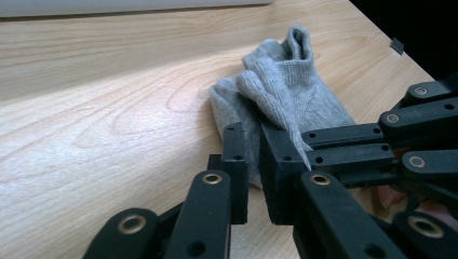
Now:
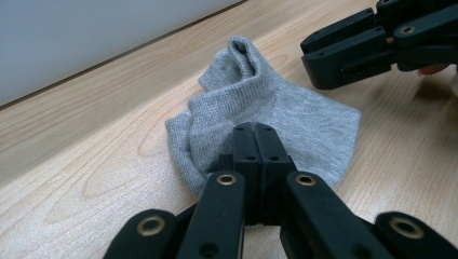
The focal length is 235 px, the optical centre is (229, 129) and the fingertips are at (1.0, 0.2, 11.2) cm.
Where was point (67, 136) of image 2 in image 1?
[97, 70]
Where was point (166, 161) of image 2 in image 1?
[193, 120]
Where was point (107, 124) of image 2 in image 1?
[138, 71]
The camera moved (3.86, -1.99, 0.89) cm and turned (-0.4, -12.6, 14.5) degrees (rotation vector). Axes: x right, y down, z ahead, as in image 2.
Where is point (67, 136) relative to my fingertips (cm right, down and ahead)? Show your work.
Match in image 1: (97, 70)
Lens distortion: small
Corrected for the turn = (97, 70) rotated by (0.4, 12.6, -14.5) degrees = (148, 100)
Parallax in x = 148 − 67 = 81 px
Pixels from centre = 148 − 229 = -81 px
Depth = (focal length × move right − pixels from centre × move ahead) ÷ parallax = (235 × 3.86 − (-81) × 0.89) ÷ 81 = (907.1 − (-72.09)) ÷ 81 = 979.19 ÷ 81 = 12.1 cm
Right of the camera = (x − centre x) × depth ÷ focal length = (67 − 229) × 12.1 ÷ 235 = -8.3 cm
Down from the camera = (y − centre y) × depth ÷ focal length = (136 − 129) × 12.1 ÷ 235 = 0.4 cm
From the fingertips = (right, down, depth) − fingertips = (-8.3, 0.4, 12.1) − (1.0, 0.2, 11.2) = (-9.3, 0.2, 0.9) cm
Between the fingers? no
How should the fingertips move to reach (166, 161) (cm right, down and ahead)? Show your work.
Match in image 1: (193, 120)
Lens distortion: small
Corrected for the turn = (193, 120) rotated by (0.4, 12.6, -14.5) degrees = (243, 121)
Parallax in x = 243 − 166 = 77 px
Pixels from centre = 243 − 229 = 14 px
Depth = (focal length × move right − pixels from centre × move ahead) ÷ parallax = (235 × 3.86 − 14 × 0.89) ÷ 77 = (907.1 − 12.46) ÷ 77 = 894.64 ÷ 77 = 11.6 cm
Right of the camera = (x − centre x) × depth ÷ focal length = (166 − 229) × 11.6 ÷ 235 = -3.1 cm
Down from the camera = (y − centre y) × depth ÷ focal length = (161 − 129) × 11.6 ÷ 235 = 1.6 cm
From the fingertips = (right, down, depth) − fingertips = (-3.1, 1.6, 11.6) − (1.0, 0.2, 11.2) = (-4.1, 1.4, 0.4) cm
Between the fingers? maybe
